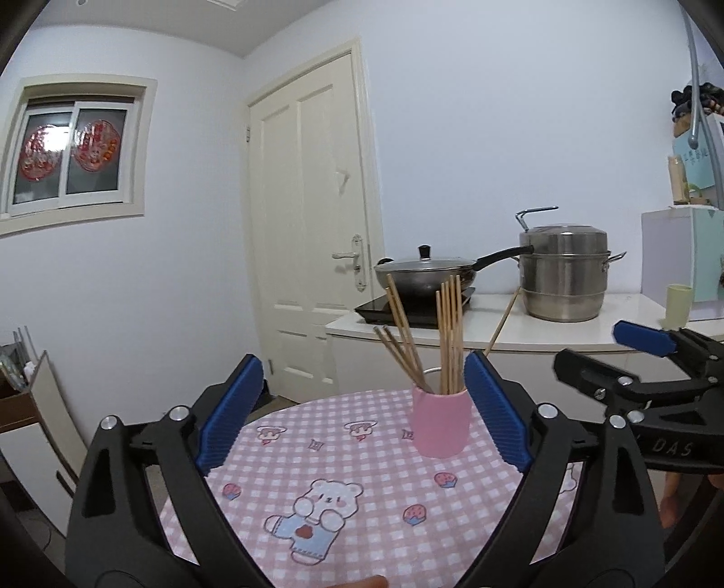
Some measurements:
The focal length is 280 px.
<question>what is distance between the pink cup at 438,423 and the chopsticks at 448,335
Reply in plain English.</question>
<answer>Approximately 12.7 cm.</answer>
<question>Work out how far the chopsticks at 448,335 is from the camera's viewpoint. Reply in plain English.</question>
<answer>It's 38.1 cm away.</answer>
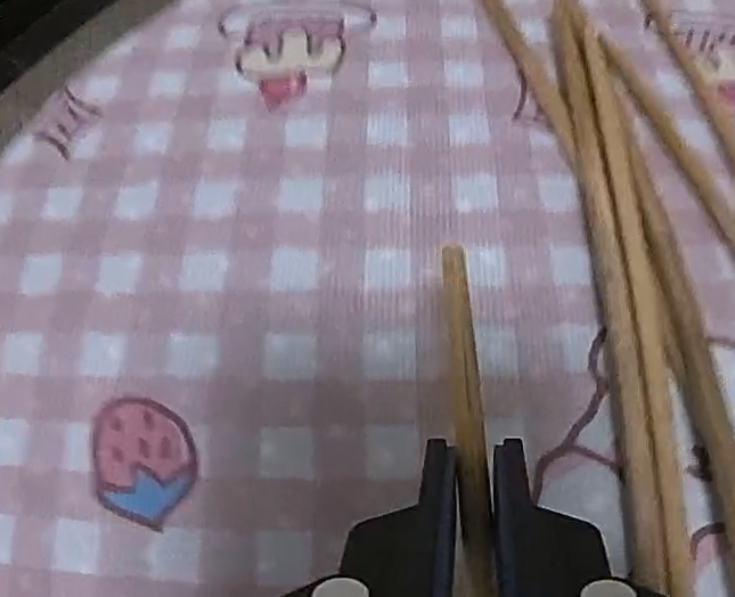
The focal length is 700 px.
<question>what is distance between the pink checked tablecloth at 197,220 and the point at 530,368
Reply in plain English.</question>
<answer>Approximately 9.7 cm.</answer>
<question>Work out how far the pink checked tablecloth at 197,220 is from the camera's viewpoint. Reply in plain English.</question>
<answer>It's 19.0 cm away.</answer>
